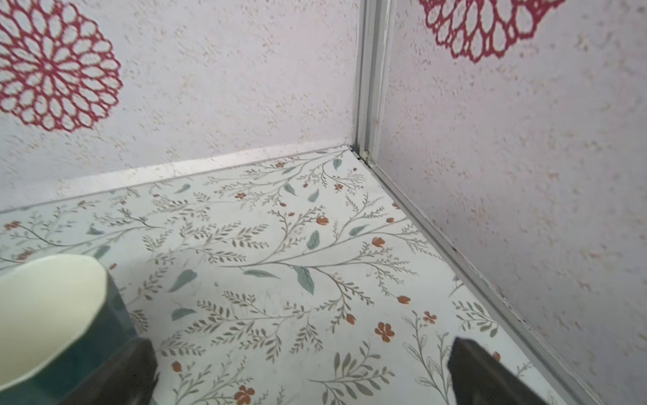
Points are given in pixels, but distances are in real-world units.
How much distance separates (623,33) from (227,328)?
14.76 inches

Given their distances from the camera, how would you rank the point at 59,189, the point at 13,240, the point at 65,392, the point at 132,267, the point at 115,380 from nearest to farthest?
the point at 115,380 < the point at 65,392 < the point at 132,267 < the point at 13,240 < the point at 59,189

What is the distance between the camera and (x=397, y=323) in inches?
11.69

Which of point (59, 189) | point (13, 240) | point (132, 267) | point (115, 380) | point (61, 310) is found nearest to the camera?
point (115, 380)

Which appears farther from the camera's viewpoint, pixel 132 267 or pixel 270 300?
pixel 132 267

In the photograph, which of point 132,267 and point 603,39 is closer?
point 603,39

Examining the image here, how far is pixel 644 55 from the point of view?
216mm

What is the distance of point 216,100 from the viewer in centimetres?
47.4

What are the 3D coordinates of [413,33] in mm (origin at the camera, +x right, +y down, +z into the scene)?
(123, -219, 421)

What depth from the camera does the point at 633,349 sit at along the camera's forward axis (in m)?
0.266

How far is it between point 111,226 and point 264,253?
0.210 meters

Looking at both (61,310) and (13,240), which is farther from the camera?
(13,240)

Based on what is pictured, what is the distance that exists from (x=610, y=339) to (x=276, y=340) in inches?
10.97

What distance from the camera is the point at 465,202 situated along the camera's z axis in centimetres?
40.4

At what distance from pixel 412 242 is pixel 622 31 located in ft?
0.789

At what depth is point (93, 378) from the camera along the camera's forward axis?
0.240 feet

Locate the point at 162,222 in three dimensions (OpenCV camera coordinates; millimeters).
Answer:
(-212, 24, 394)

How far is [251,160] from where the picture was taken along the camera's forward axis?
0.536 m

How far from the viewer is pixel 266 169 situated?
493 millimetres

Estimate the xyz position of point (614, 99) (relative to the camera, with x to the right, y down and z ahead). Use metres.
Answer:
(0.213, -0.072, 0.237)

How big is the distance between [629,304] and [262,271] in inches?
12.33

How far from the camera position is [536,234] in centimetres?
32.3

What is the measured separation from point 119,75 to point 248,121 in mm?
196
